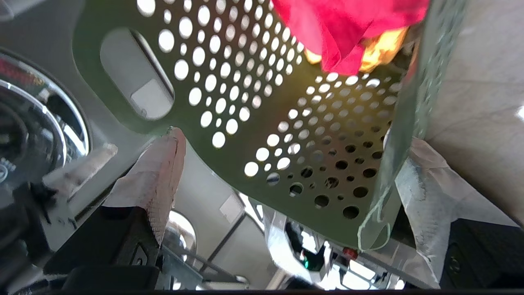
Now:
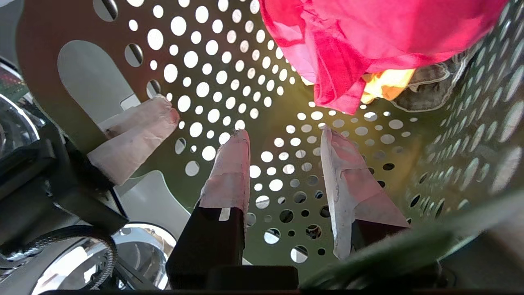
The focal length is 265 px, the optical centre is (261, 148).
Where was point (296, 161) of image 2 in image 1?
[310, 127]
